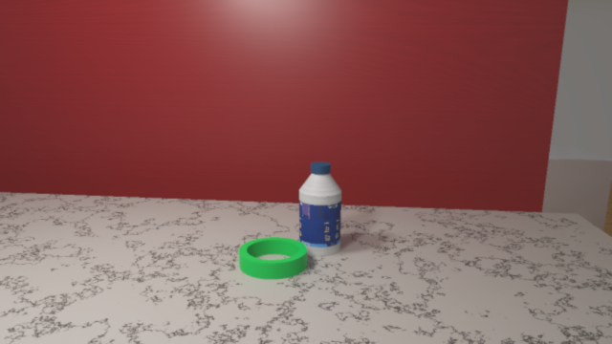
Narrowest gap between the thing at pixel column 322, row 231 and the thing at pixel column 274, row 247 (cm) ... 1.2
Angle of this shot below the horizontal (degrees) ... 13
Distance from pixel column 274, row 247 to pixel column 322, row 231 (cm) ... 7.8
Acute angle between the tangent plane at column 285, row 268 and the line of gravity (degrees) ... 0
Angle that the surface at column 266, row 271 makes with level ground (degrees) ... 90
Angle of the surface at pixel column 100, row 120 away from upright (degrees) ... 0
